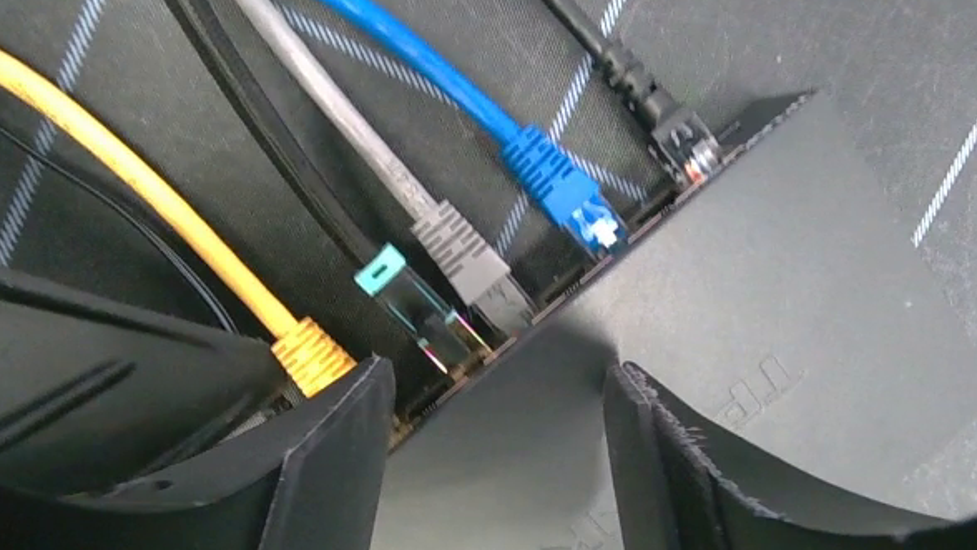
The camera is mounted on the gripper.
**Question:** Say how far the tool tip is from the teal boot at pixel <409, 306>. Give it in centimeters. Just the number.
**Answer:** 2.6

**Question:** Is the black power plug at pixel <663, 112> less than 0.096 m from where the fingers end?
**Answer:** Yes

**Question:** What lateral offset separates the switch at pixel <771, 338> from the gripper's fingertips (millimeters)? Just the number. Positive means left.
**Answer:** -66

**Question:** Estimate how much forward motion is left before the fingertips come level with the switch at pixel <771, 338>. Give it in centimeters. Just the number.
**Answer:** 1.2

